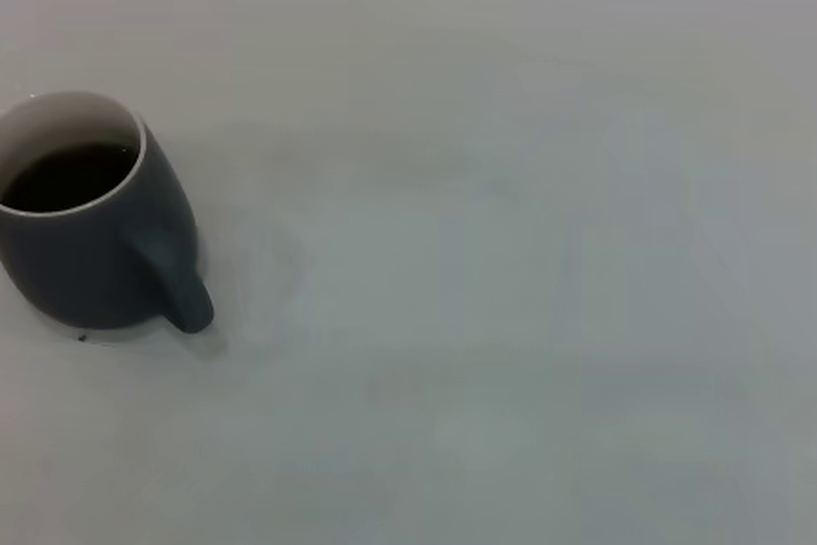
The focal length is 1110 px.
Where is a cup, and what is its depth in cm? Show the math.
Position in the image: (110, 261)
Endpoints: (28, 99), (140, 322)
Apparent span = sqrt((140 - 28)^2 + (322 - 99)^2) = 250 px
Actual span: about 11.6 cm
Depth = focal length * actual span / apparent span = 1110 * 11.6 / 250 = 51.5 cm
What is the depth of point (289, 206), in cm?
60.0
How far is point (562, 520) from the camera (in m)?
0.510
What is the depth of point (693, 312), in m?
0.568
